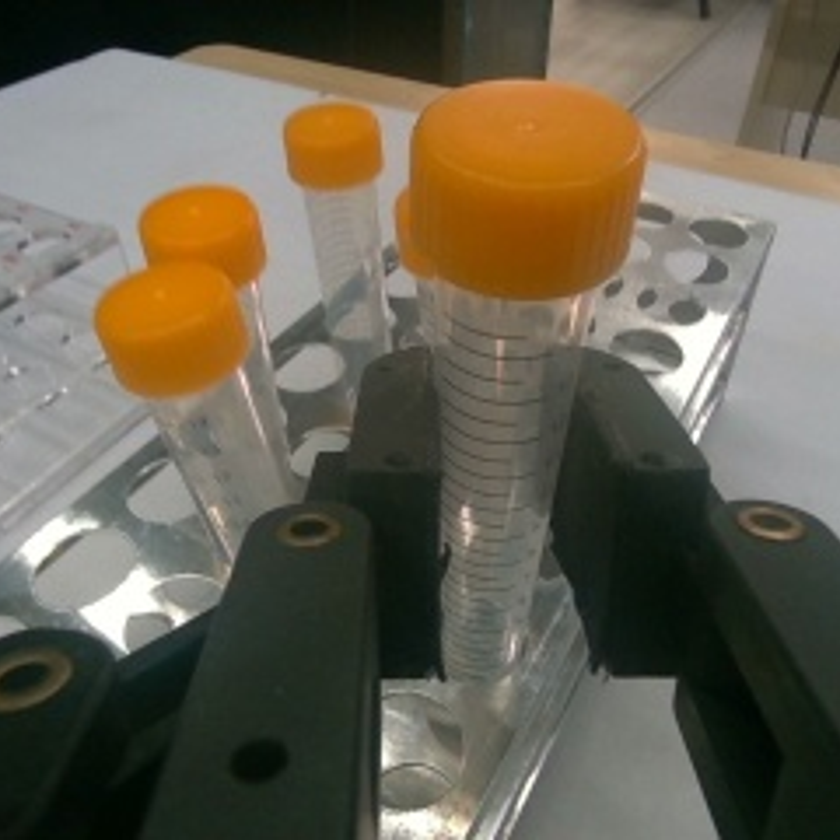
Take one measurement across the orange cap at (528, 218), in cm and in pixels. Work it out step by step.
Physical size: about 2.0 cm
Endpoints: (528, 82), (528, 299)
Size in the image = 299 - 82 = 217 px
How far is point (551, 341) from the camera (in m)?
0.073
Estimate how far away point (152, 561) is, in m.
0.144
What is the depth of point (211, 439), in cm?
12.0
